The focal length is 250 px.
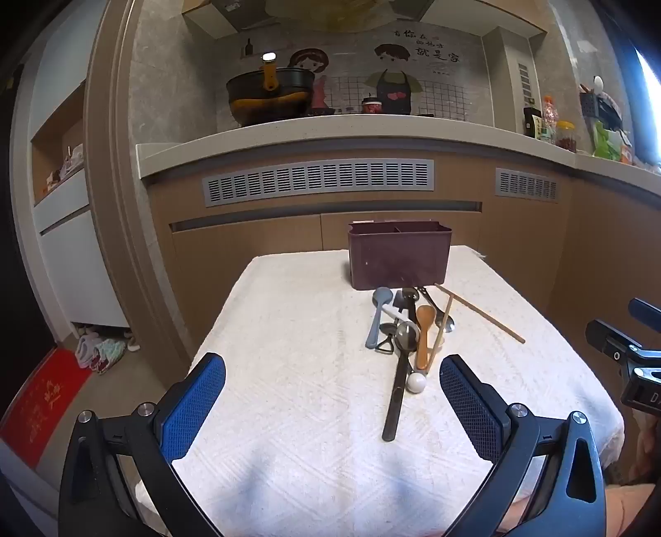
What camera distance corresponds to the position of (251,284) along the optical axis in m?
0.486

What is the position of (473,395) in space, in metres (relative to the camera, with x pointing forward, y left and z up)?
(0.076, -0.052, -0.043)

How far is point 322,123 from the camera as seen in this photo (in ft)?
1.613

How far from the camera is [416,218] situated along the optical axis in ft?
2.012

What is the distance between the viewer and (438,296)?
1.353 feet

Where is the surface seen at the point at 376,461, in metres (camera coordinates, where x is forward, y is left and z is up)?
(0.179, -0.040, -0.159)

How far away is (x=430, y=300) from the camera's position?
401mm

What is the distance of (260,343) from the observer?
33.5 centimetres

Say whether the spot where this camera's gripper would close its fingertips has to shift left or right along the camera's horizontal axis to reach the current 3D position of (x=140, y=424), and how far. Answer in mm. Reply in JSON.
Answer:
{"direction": "left", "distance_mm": 62}

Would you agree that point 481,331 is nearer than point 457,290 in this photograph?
Yes

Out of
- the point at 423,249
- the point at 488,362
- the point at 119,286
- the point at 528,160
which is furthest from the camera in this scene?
the point at 119,286

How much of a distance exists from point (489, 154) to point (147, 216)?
0.968 meters

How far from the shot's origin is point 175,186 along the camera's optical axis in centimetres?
57.1

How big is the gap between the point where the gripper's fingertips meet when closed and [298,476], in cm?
14.3

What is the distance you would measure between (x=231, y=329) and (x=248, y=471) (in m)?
0.229

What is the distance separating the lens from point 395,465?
0.172m

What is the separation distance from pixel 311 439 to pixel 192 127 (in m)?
1.081

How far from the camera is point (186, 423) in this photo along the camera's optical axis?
7.0 cm

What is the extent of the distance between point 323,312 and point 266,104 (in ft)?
2.133

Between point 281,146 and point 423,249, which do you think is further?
point 281,146

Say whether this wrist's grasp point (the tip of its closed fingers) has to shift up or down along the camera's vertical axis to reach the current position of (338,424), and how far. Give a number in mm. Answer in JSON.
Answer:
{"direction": "down", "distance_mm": 107}

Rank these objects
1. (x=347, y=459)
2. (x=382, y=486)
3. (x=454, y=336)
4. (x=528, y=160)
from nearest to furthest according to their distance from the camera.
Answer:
(x=382, y=486) < (x=347, y=459) < (x=454, y=336) < (x=528, y=160)

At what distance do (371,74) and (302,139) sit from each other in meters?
0.745

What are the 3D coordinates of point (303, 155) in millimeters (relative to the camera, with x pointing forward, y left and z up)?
(548, 68, 291)

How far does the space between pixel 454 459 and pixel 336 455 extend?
10.8cm

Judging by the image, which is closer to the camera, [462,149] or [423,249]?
[423,249]

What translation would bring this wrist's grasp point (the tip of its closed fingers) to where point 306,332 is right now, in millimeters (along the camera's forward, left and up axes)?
(222, 35, -40)
